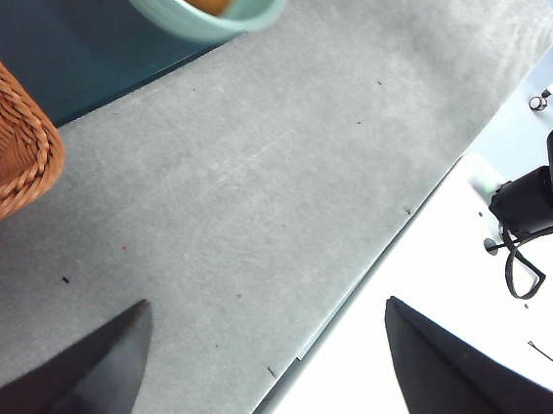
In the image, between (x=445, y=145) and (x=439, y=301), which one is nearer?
(x=439, y=301)

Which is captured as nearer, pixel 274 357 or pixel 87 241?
pixel 87 241

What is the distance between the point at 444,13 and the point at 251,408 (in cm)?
58.9

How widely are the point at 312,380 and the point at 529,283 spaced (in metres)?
0.290

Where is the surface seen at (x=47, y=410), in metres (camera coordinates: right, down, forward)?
(-0.038, 0.034, 0.074)

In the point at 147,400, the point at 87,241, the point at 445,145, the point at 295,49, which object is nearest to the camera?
the point at 147,400

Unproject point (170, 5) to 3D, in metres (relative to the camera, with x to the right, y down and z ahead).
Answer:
(-0.076, -0.145, 0.317)

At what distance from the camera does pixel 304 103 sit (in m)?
0.453

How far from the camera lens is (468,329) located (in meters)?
0.426

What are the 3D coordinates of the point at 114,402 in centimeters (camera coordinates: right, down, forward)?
(-3.6, 4.3, 9.8)

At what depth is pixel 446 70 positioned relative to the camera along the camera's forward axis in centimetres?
58.4

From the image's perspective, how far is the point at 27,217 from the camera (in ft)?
0.984

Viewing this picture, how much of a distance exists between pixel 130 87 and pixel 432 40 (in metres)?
0.420

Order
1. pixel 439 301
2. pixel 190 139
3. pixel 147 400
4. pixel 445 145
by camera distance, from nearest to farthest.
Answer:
pixel 147 400 < pixel 190 139 < pixel 439 301 < pixel 445 145

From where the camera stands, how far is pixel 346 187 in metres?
0.432

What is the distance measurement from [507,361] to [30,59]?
496 mm

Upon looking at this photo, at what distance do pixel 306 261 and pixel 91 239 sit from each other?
0.563ft

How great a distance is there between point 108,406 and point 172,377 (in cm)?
21.9

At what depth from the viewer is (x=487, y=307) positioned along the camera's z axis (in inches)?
17.61

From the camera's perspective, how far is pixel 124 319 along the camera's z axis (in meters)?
0.106

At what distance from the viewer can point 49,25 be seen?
0.359 metres

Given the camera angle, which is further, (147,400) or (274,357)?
(274,357)

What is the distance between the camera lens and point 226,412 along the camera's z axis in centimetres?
30.6
